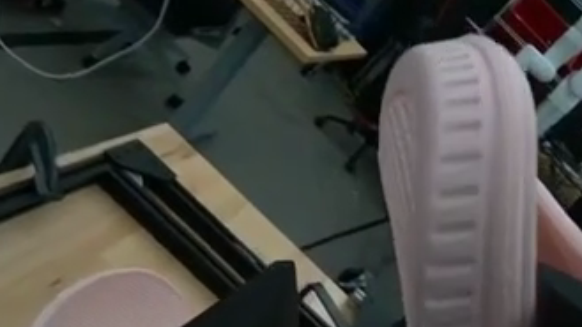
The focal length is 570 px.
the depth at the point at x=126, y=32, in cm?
Approximately 268.8 centimeters
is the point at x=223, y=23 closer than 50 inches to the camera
No
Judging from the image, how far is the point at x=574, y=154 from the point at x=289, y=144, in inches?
Approximately 57.8 inches
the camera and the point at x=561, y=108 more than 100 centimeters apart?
Yes
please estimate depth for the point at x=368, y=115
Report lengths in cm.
Approximately 390.7 centimeters
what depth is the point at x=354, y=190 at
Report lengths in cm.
Approximately 329.2 centimeters
